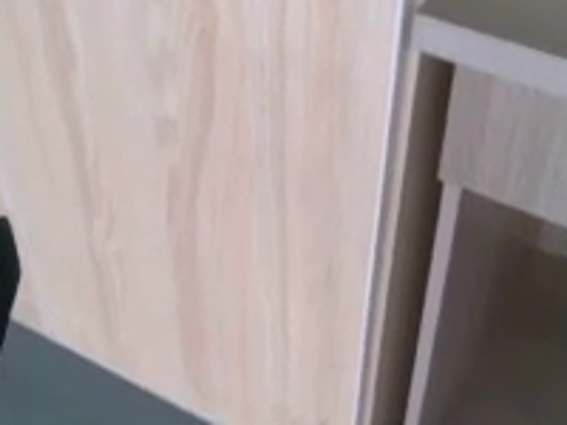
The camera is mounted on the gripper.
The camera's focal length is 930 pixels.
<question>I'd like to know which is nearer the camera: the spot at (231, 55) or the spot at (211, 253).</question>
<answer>spot at (231, 55)</answer>
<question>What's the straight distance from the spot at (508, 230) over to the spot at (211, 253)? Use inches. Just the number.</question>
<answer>12.2</answer>
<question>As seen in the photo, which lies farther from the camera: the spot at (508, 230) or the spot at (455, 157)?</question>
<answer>spot at (508, 230)</answer>
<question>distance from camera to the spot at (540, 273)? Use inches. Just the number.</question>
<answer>46.6</answer>
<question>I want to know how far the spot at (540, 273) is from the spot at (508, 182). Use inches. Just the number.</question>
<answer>20.9</answer>
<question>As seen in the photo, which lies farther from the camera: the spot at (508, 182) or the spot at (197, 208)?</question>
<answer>spot at (197, 208)</answer>
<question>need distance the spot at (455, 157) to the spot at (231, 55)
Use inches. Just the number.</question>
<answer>7.6</answer>
